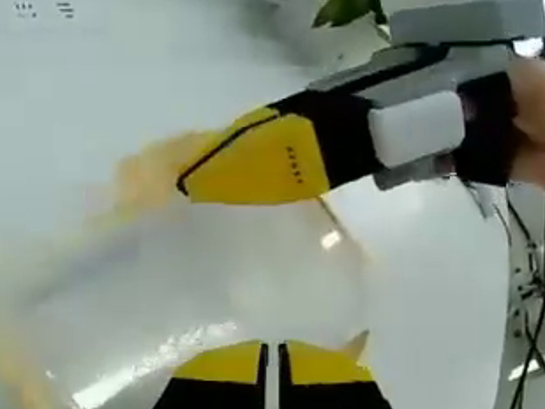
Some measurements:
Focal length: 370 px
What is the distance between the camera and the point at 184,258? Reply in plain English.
The camera is 22.6 centimetres from the point at 184,258.
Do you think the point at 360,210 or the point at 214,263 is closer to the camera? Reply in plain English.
I'd say the point at 214,263.
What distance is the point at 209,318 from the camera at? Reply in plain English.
Somewhere near 21.3 centimetres.
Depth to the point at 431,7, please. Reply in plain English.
13.6 centimetres from the camera.
